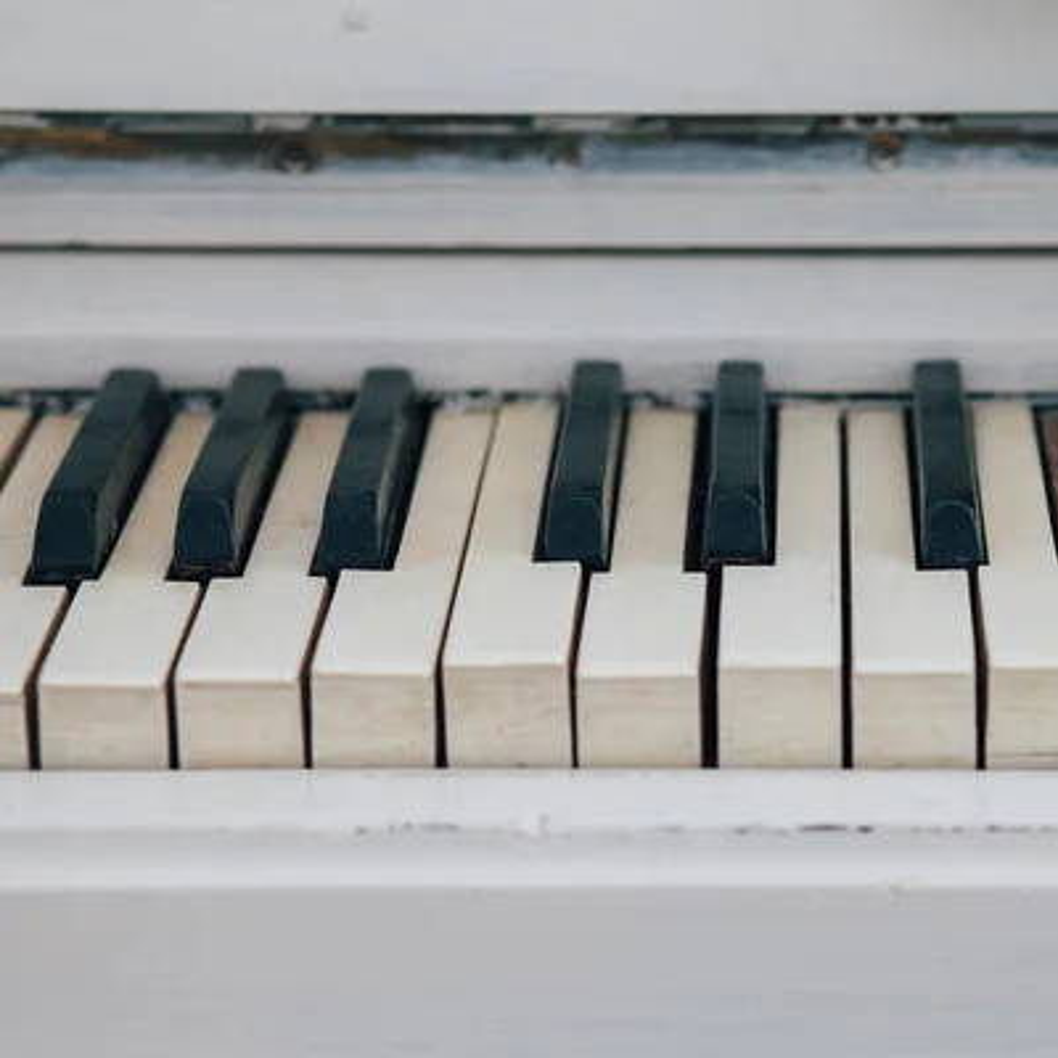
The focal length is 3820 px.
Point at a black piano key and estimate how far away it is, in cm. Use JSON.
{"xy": [99, 480], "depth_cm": 71.8}
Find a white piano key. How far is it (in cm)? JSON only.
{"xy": [1038, 614], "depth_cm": 68.2}
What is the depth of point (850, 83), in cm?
75.6
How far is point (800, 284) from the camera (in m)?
0.772
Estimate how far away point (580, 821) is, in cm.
66.6
